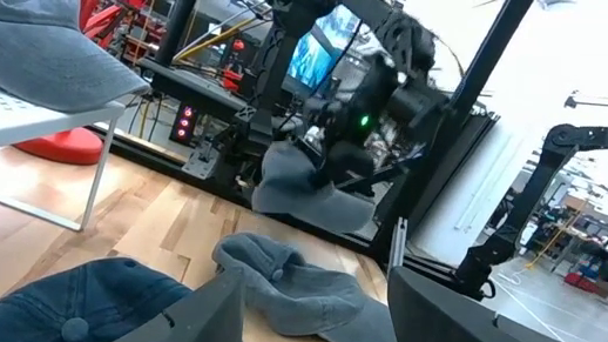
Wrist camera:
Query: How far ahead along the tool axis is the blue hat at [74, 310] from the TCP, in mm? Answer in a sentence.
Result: Looking down the gripper's axis, the fingertips are behind the blue hat at [74, 310] by 142 mm.
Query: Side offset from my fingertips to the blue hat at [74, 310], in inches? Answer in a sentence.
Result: The lateral shift required before the jaws line up with the blue hat at [74, 310] is 6.5 in to the left.
